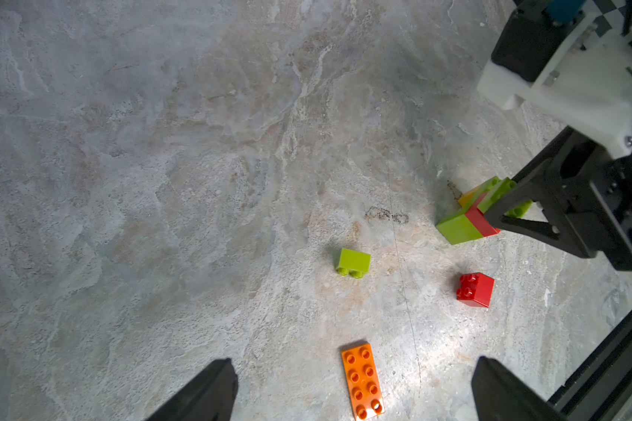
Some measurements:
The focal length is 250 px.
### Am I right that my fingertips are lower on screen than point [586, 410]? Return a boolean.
False

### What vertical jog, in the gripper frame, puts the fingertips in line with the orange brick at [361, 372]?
15.2 cm down

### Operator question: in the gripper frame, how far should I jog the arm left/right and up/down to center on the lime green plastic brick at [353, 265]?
0.1 cm right / 6.1 cm down

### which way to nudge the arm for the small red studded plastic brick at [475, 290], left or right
Right

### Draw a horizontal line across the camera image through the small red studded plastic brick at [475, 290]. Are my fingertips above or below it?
Below

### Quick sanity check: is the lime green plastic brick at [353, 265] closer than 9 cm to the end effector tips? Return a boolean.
False

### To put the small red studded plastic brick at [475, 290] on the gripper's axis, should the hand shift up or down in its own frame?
Down

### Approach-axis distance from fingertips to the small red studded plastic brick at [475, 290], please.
Around 15.6 cm

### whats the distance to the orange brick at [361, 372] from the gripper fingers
Around 18.6 cm

